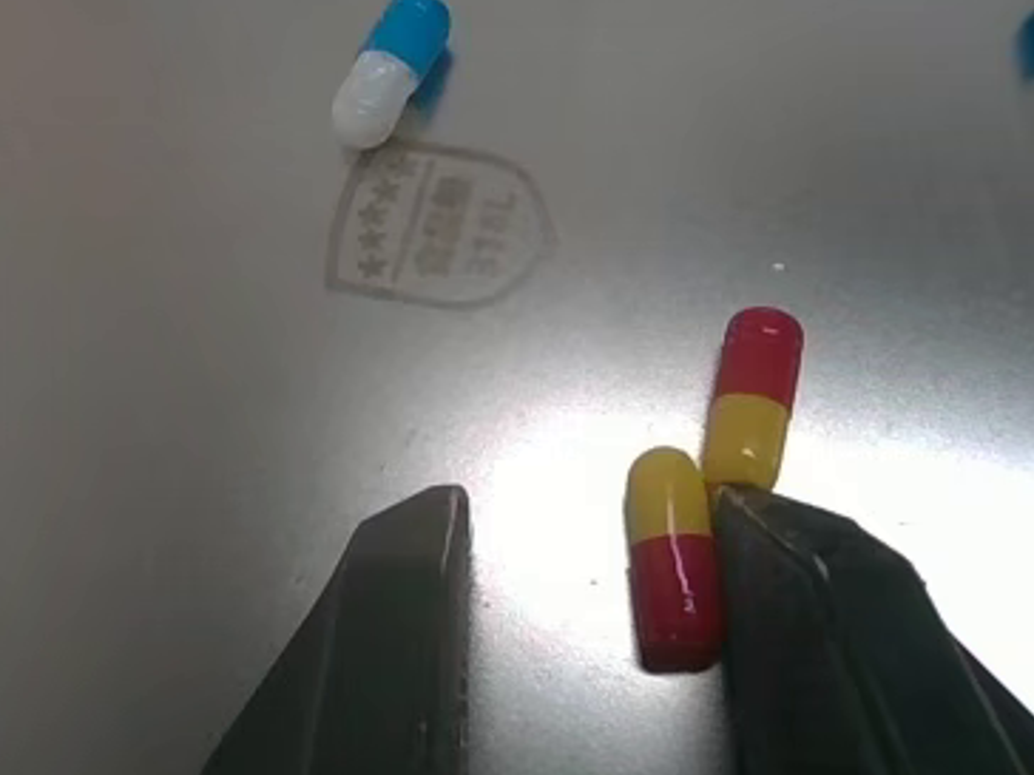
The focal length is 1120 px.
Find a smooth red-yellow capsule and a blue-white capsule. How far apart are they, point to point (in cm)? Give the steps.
Smooth red-yellow capsule: pixel (674, 572), depth ~ 10.0 cm
Blue-white capsule: pixel (410, 38), depth ~ 12.1 cm
Difference across the image ~ 6.1 cm
Depth difference = 12.1 - 10.0 = 2.1 cm
Total distance = sqrt(difference across the image**2 + depth difference**2) = sqrt(6.1**2 + 2.1**2) = 6.5 cm
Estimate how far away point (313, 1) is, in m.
0.136
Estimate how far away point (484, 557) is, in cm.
10.7
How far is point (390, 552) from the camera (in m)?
0.085
